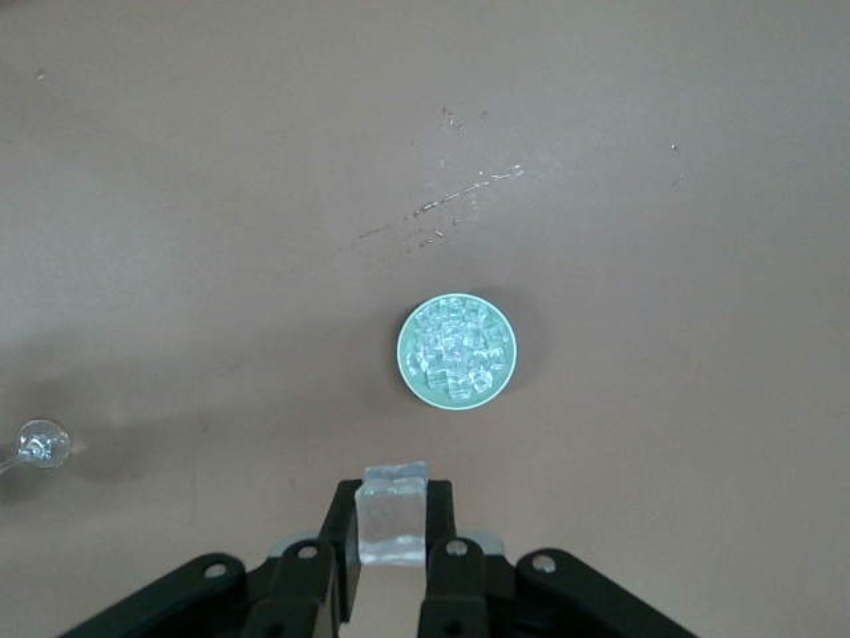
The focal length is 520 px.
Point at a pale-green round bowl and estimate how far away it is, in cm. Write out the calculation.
Position in the image: (458, 351)
Edge pixels: (397, 352), (517, 352)
Size in pixels = 517 − 397 = 120 px
Physical size ≈ 13.5 cm
Depth = focal length × physical size / size in pixels = 520 × 13.5 / 120 = 58.5 cm
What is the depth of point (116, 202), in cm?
61.3
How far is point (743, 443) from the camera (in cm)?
64.3
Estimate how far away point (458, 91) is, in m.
0.581
